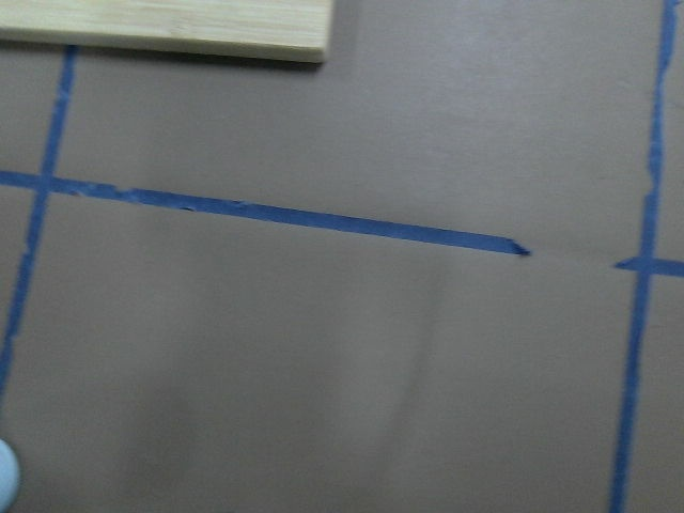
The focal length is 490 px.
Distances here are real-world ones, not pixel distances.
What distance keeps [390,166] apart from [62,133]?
0.219 meters

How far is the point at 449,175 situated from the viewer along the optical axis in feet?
1.066

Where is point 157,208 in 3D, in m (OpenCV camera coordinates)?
(-0.122, -0.030, 0.324)

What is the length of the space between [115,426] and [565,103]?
36.1cm

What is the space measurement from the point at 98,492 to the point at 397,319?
218 mm

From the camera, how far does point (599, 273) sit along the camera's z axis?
31.9 cm

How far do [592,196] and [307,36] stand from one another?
0.213m

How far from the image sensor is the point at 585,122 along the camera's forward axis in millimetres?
327

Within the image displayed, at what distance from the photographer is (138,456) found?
1.025 feet

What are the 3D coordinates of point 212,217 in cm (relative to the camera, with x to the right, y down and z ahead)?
(-8.6, -2.5, 32.4)

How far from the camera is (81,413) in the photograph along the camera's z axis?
1.032ft

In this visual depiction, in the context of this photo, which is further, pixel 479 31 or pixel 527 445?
pixel 479 31

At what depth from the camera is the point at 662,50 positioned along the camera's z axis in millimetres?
331

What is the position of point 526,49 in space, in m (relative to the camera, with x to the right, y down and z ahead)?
(0.123, -0.138, 0.332)

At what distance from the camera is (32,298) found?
0.320 meters

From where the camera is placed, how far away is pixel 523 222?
0.322 metres

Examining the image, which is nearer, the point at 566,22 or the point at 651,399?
the point at 651,399

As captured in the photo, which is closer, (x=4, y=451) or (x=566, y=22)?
(x=4, y=451)

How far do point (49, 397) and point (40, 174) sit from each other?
5.71 inches

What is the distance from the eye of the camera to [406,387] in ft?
1.034

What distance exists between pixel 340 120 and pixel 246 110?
63mm
